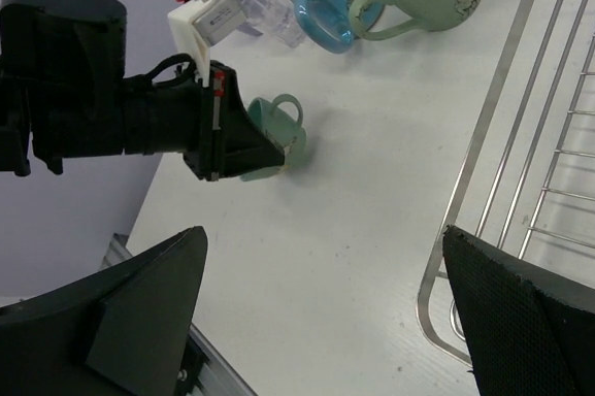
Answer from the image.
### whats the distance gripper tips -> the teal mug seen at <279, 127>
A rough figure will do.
0.29 metres

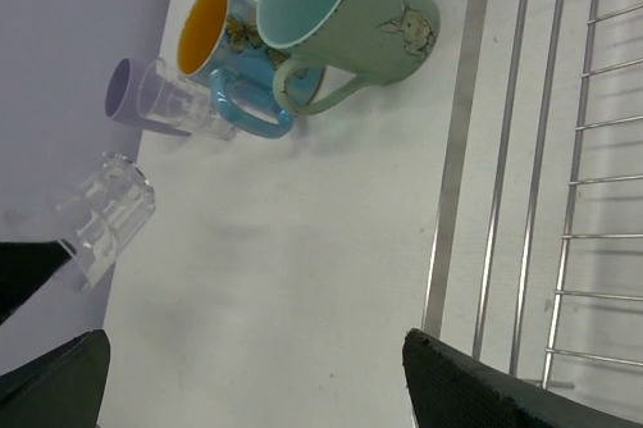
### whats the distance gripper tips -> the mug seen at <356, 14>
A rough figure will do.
0.26 metres

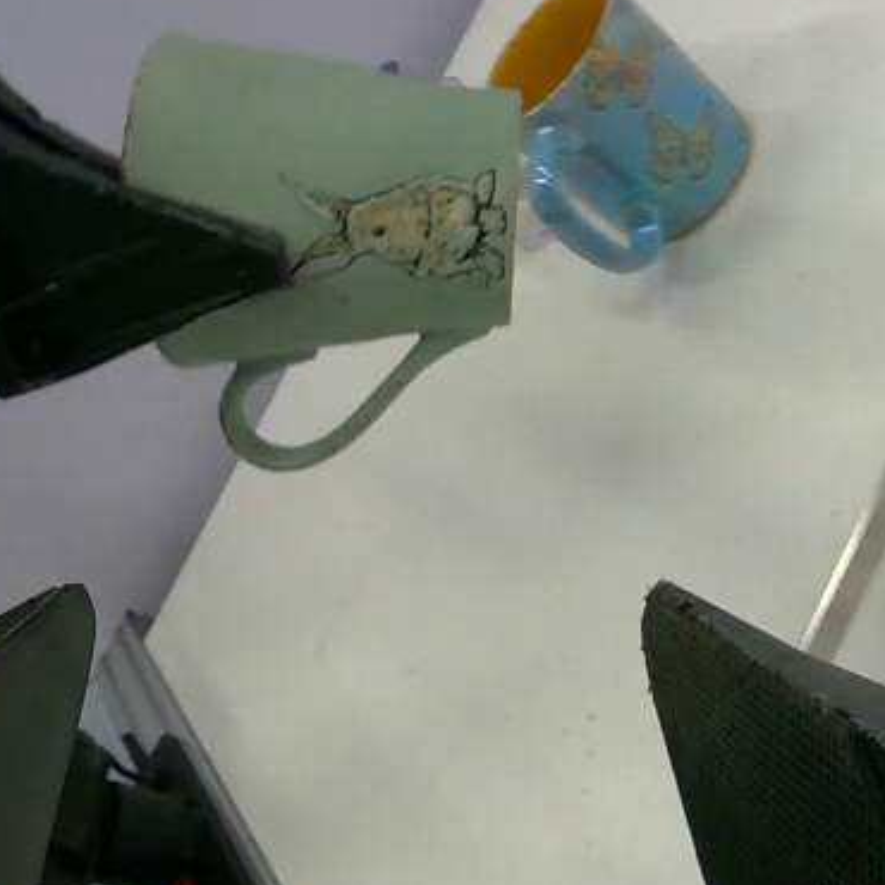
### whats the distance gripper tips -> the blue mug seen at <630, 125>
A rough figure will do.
0.36 metres

